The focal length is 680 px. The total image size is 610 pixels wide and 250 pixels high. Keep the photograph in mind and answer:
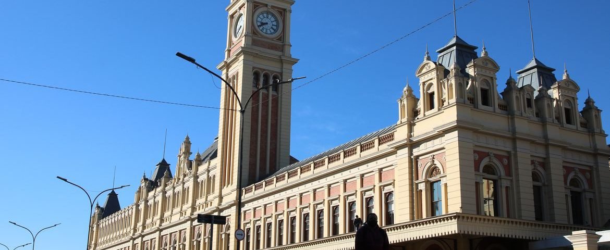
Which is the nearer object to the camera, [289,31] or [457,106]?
[457,106]

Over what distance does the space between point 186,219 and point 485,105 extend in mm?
36106

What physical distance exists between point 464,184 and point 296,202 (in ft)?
53.4

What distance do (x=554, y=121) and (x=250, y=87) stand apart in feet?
93.2

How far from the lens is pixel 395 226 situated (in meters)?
33.2

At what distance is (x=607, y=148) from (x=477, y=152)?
33.9ft

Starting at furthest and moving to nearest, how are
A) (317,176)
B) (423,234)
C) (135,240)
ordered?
1. (135,240)
2. (317,176)
3. (423,234)

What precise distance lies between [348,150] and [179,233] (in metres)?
29.8

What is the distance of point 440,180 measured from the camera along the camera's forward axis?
3288 centimetres

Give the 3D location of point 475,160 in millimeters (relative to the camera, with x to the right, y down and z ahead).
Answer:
(8101, 1670, 32406)

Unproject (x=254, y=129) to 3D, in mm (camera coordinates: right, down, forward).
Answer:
(-4263, 420, 57875)

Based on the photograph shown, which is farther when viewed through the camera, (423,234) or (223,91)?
(223,91)

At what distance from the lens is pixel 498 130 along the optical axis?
109 ft

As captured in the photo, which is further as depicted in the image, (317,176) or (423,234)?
(317,176)

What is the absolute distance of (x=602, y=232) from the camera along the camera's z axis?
29.0 metres

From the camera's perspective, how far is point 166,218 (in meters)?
70.3

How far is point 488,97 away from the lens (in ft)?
113

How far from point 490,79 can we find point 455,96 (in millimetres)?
3334

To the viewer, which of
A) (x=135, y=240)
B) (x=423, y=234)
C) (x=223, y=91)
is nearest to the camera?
(x=423, y=234)

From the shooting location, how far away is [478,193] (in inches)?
1266

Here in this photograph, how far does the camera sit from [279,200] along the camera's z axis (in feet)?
156

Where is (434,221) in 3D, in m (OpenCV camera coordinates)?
(5.85, 4.38, 30.97)

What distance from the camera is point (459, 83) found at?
33.1 meters
